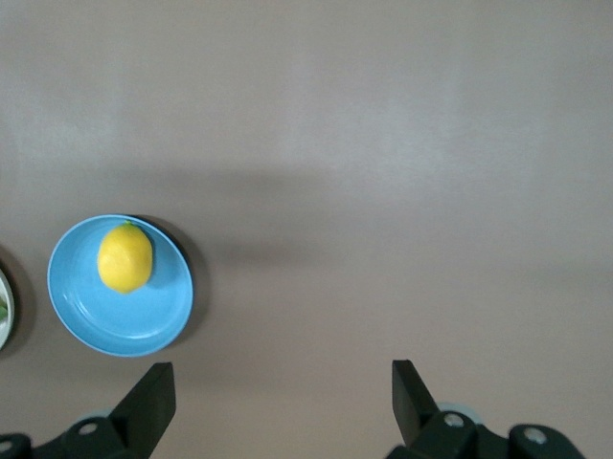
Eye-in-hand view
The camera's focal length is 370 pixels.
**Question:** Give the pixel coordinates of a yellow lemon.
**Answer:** (125,259)

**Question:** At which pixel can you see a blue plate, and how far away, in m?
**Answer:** (143,324), 0.52 m

